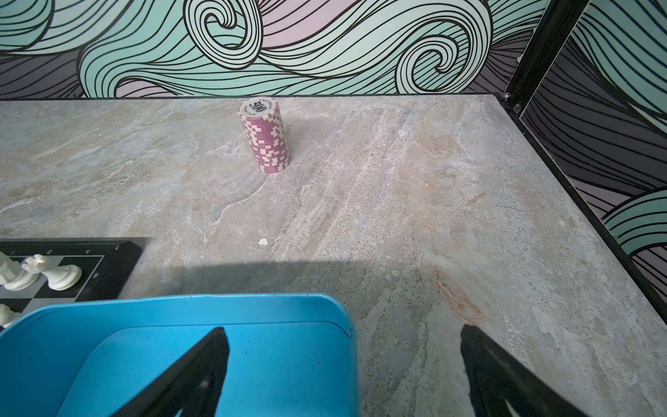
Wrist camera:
How much space is there between your fingertips and the blue plastic tray at pixel (x=82, y=353) in mm? Reply in plain English. Measured at the fingertips, my distance to the blue plastic tray at pixel (x=82, y=353) is 189 mm.
By how much, and which way, is the black-and-grey checkered board at pixel (x=105, y=259) off to the side of the gripper in mm? Reply in plain English. The lateral shift required before the jaws line up with the black-and-grey checkered board at pixel (x=105, y=259) is 192 mm to the left.
In this picture, how far from the camera is the black-and-grey checkered board at pixel (x=105, y=259) in mm? Reply in plain English. The depth of the black-and-grey checkered board at pixel (x=105, y=259) is 191 mm.
